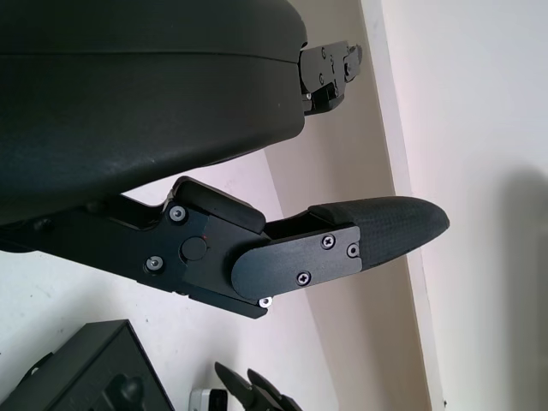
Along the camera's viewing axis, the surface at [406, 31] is 38.5 centimetres out.
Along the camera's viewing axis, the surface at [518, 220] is 43.8 centimetres out.
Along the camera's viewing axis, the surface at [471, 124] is 40.7 centimetres out.
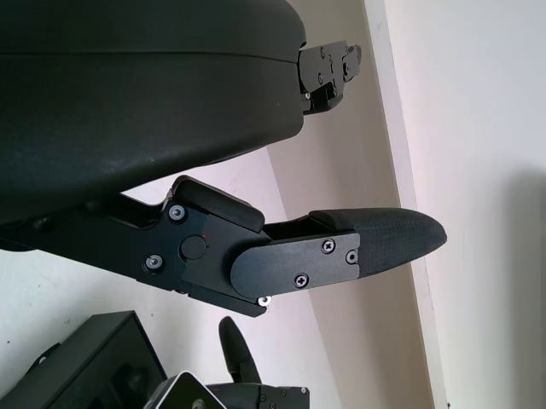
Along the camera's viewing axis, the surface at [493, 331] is 51.3 centimetres out.
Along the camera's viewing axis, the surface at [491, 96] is 38.8 centimetres out.
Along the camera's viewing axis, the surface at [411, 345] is 56.1 centimetres out.
